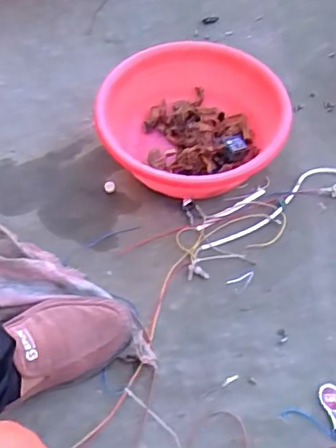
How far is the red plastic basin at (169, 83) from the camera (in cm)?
76.5
